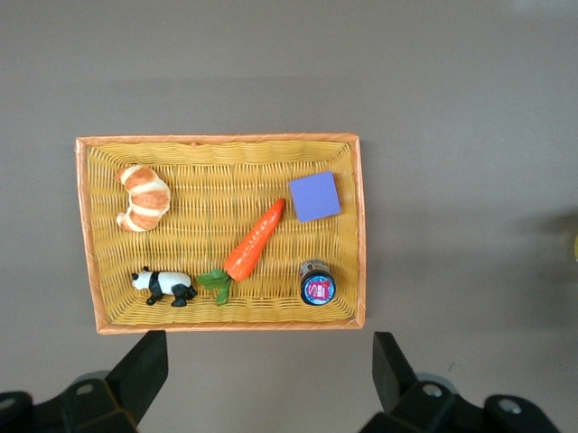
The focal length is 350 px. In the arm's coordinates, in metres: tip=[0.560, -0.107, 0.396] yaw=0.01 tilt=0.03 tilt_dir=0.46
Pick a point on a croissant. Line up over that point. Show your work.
Croissant: pixel (149, 193)
Where the gripper would land: (278, 241)
Error right in the picture ~ -0.181 m
Error up in the picture ~ 0.080 m
Picture right, in the arm's axes = (cos(yaw), sin(yaw)) = (cos(0.01), sin(0.01)) = (1.000, 0.010)
Picture up, in the arm's axes = (-sin(yaw), cos(yaw)) = (-0.010, 1.000)
Move = error right * picture right + error up * picture up = -0.181 * (1.000, 0.010) + 0.080 * (-0.010, 1.000) = (-0.182, 0.078) m
Target = tip + move = (0.560, -0.107) + (-0.182, 0.078) = (0.378, -0.029) m
Length of the move = sqrt((-0.182)**2 + 0.078**2) = 0.198 m
Lined up to begin with (within 0.02 m)? 0.198 >= 0.02, so no
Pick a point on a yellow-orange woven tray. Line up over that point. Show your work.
Yellow-orange woven tray: pixel (226, 179)
Where the gripper would land: (278, 241)
Error right in the picture ~ -0.079 m
Error up in the picture ~ 0.099 m
Picture right, in the arm's axes = (cos(yaw), sin(yaw)) = (cos(0.01), sin(0.01)) = (1.000, 0.010)
Picture up, in the arm's axes = (-sin(yaw), cos(yaw)) = (-0.010, 1.000)
Move = error right * picture right + error up * picture up = -0.079 * (1.000, 0.010) + 0.099 * (-0.010, 1.000) = (-0.080, 0.098) m
Target = tip + move = (0.560, -0.107) + (-0.080, 0.098) = (0.480, -0.009) m
Length of the move = sqrt((-0.080)**2 + 0.098**2) = 0.127 m
Lined up to begin with (within 0.02 m)? 0.127 >= 0.02, so no
